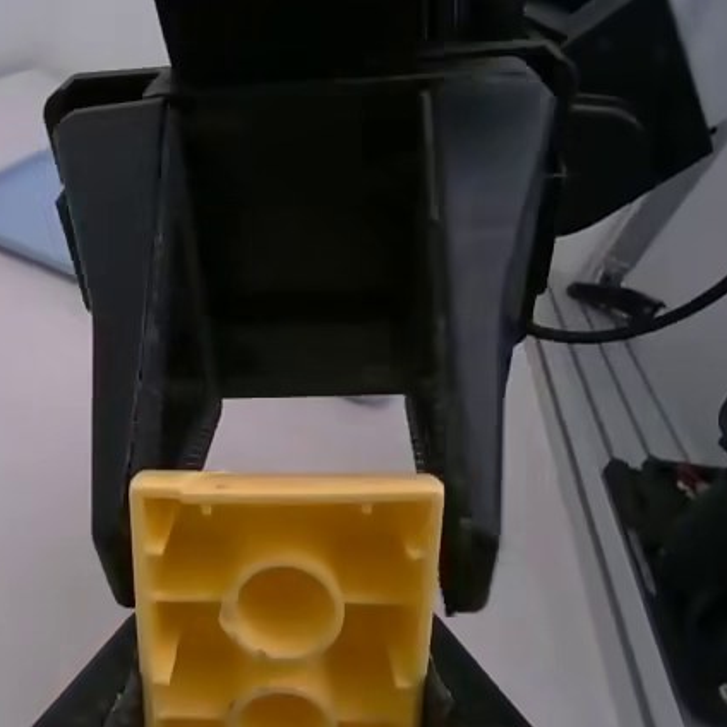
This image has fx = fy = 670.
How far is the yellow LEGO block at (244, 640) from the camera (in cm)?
7.4
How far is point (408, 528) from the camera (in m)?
0.070
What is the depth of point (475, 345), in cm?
8.6
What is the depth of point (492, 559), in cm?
7.6
